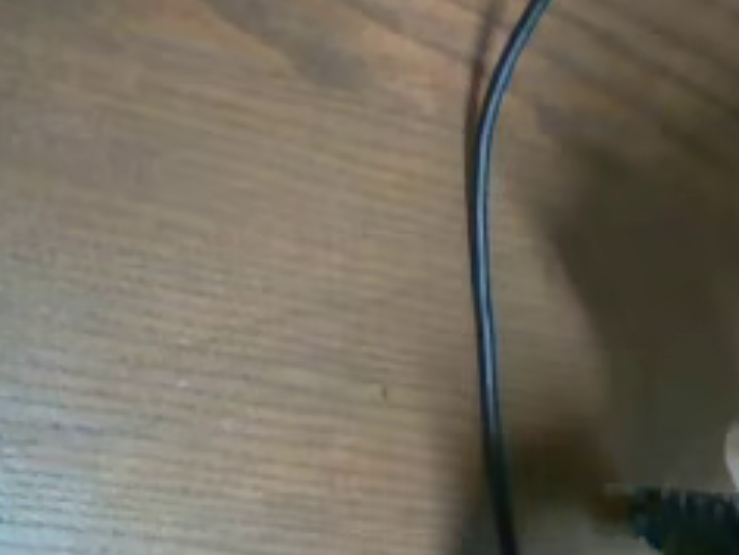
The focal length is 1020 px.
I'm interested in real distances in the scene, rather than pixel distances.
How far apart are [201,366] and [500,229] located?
3.87 inches

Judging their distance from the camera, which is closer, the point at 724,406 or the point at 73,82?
the point at 73,82

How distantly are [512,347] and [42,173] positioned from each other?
147 mm

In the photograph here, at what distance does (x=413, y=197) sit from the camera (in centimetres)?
28.4

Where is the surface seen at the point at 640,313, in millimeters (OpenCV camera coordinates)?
(84, 10, 332)

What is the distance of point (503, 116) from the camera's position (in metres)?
0.297

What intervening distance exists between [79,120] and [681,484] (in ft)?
0.755

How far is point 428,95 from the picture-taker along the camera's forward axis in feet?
0.931

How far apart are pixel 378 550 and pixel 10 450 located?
0.355 feet

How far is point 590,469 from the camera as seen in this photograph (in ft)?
1.073

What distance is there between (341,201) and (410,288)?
0.033m

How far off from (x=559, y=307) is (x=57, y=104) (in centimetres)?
16.2

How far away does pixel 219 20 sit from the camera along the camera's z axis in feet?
0.821

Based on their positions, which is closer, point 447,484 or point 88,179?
point 88,179

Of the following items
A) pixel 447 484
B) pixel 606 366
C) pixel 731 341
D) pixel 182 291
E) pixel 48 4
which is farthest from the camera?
pixel 731 341

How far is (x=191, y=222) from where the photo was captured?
0.827 feet

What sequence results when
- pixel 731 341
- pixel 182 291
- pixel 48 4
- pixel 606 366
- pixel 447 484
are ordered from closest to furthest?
pixel 48 4 → pixel 182 291 → pixel 447 484 → pixel 606 366 → pixel 731 341

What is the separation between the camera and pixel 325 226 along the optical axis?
0.890 feet

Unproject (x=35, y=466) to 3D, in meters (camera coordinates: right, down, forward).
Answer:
(-0.080, 0.045, 0.239)

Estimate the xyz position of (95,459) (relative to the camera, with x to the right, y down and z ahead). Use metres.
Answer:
(-0.067, 0.044, 0.246)

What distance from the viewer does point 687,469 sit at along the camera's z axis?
0.348 meters

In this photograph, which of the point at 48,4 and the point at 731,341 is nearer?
the point at 48,4

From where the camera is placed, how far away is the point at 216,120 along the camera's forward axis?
253 mm
